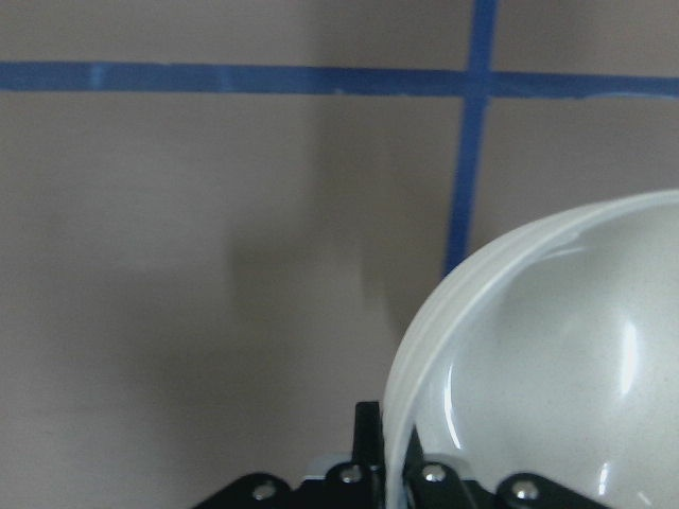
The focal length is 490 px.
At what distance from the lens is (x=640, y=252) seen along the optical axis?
0.510ft

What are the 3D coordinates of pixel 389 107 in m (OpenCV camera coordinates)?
(0.019, -0.059, 0.194)

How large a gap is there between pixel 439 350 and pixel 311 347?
0.09 metres

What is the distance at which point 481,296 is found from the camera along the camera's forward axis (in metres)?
0.13

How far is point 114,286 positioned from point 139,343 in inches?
1.00

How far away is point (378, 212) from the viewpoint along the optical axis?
20.4cm

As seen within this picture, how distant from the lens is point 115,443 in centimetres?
20.7

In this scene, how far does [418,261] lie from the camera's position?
0.21m

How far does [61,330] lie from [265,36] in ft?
0.45

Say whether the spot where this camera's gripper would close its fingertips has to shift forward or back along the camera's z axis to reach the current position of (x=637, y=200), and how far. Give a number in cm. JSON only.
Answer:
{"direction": "back", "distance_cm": 2.0}

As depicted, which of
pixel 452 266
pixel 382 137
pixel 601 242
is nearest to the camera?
pixel 601 242

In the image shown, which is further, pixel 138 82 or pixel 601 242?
pixel 138 82

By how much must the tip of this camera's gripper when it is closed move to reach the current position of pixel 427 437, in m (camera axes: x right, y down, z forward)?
(0.018, 0.007, 0.014)

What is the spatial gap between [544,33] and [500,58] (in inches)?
0.87

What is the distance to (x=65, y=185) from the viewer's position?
0.18m

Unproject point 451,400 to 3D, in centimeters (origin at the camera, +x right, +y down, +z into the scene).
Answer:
(3.9, 5.2, 17.7)

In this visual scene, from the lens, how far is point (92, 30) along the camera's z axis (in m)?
0.17

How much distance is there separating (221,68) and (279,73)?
0.02m

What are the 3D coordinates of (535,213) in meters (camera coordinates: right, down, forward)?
(0.086, -0.019, 0.219)

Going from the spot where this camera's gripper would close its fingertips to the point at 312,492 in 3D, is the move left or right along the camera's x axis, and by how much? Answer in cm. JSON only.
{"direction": "left", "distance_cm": 1.9}

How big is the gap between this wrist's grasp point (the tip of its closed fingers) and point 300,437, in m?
0.07

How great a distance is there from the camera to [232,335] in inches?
8.09

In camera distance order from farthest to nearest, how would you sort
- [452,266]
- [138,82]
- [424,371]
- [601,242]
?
[452,266] → [138,82] → [601,242] → [424,371]

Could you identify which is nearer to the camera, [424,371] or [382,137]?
[424,371]

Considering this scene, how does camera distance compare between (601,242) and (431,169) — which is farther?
(431,169)

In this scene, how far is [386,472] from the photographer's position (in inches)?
4.95
